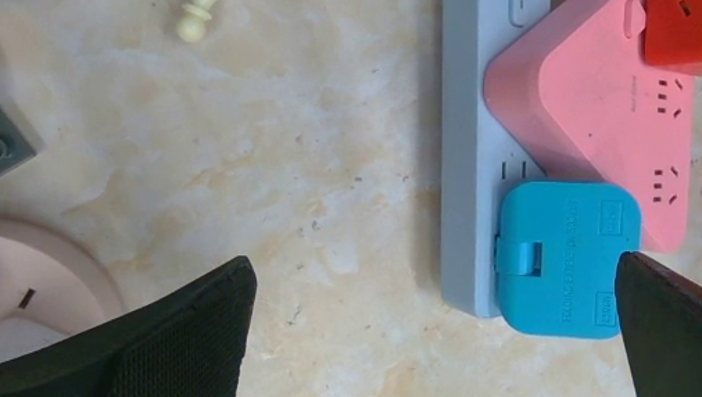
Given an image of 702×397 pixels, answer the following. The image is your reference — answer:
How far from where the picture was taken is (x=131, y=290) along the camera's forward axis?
262mm

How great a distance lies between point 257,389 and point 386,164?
116mm

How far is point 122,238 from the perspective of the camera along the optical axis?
0.259 metres

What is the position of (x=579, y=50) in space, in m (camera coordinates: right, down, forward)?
(0.090, -0.058, 0.226)

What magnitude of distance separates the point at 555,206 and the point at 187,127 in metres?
0.155

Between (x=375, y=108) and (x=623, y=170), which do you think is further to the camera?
(x=375, y=108)

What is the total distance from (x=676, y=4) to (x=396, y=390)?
0.215 metres

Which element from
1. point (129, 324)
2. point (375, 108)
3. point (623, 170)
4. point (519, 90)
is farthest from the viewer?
point (375, 108)

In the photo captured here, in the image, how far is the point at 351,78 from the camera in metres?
0.270

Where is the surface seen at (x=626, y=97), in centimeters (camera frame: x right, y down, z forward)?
(11.9, -4.4, 24.5)

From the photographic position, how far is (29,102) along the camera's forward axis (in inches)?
9.76

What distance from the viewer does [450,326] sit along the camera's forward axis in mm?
291

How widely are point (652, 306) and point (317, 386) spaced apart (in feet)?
0.633

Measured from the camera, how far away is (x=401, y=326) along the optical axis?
286 mm

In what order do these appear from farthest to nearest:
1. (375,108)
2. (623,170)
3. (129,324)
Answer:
1. (375,108)
2. (623,170)
3. (129,324)

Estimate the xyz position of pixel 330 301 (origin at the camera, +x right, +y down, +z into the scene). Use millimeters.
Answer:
(-8, 47, 279)

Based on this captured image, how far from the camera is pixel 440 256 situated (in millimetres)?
287

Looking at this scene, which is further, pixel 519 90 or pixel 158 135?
pixel 158 135

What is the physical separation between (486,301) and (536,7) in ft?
0.424

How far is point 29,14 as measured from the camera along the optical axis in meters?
0.245

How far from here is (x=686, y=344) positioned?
10.0 cm

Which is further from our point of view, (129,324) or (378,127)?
(378,127)

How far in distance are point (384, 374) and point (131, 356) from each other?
21.1 cm
